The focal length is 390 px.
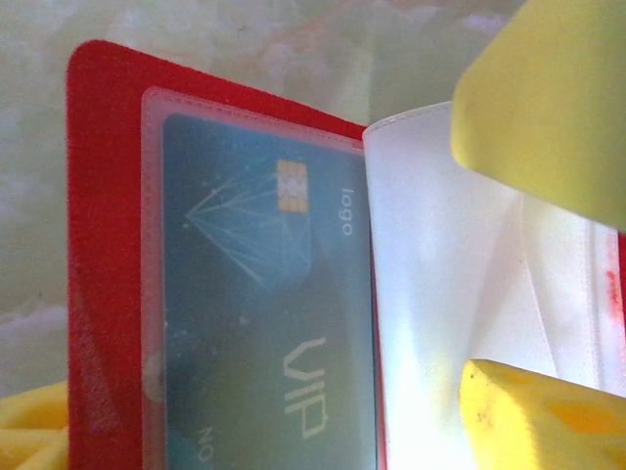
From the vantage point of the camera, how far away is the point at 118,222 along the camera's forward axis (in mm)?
61

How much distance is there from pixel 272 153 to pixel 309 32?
0.05 metres

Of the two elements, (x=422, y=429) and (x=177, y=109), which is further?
(x=422, y=429)

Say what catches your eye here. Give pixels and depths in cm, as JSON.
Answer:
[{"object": "card holder", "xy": [97, 245], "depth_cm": 5.9}]

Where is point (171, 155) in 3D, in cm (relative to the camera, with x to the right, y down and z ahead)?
(-2.5, -1.4, 6.8)

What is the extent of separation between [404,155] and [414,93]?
30 mm

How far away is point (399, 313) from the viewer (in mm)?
99

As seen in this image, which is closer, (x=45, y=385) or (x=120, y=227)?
(x=120, y=227)

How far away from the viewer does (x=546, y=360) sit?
10.3cm

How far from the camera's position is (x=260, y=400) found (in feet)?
0.24

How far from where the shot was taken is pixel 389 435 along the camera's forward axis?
0.334 feet

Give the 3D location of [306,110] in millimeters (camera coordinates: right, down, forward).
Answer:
(-1, -29, 90)

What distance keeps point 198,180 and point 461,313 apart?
0.235 feet

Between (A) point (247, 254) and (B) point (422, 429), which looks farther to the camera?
(B) point (422, 429)

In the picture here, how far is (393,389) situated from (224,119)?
78mm

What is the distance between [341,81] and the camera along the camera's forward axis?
4.36 inches

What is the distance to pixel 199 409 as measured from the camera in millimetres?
66

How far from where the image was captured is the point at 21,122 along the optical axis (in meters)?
0.09
